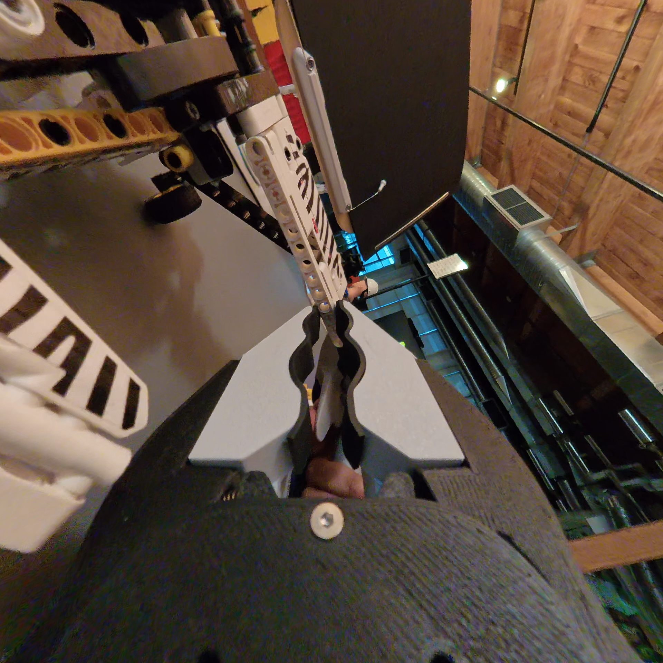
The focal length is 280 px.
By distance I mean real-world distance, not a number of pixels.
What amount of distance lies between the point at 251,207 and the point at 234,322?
0.373 feet

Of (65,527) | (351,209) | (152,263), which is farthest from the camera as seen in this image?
(351,209)

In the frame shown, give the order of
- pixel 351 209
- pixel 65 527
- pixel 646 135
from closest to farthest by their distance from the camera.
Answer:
pixel 65 527, pixel 351 209, pixel 646 135

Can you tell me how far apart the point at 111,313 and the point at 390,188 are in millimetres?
519

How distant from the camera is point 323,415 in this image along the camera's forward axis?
7.39 inches

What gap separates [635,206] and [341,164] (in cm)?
355.0

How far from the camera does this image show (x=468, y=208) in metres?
3.718

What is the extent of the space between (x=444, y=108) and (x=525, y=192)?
4348 mm

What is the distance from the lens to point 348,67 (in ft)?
1.210

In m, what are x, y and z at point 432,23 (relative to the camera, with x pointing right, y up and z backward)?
(0.143, 0.437, -0.394)

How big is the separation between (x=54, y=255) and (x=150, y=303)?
44 millimetres

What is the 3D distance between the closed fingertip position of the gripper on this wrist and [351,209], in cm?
38.7

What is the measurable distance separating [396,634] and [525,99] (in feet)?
13.964

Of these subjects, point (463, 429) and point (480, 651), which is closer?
point (480, 651)

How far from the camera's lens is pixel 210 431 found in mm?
70

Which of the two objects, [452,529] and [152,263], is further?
[152,263]

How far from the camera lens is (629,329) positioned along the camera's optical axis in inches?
87.40

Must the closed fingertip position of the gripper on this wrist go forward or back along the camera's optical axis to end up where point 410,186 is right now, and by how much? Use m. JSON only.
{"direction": "forward", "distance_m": 0.392}

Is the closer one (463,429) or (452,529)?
(452,529)

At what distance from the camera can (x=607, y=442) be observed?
3.399 m

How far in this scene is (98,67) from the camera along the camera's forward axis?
6.5cm

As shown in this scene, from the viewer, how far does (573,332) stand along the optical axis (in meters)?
2.591

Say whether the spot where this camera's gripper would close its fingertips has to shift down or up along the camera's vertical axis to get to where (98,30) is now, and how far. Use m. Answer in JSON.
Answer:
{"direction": "up", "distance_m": 0.051}

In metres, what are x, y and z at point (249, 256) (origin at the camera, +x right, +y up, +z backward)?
(-0.097, 0.089, -0.329)

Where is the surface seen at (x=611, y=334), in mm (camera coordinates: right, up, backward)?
(2249, -26, -2235)

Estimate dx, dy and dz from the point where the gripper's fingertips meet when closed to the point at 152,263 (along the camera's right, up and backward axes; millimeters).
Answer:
(-102, 24, -6)

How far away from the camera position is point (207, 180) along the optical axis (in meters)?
0.114
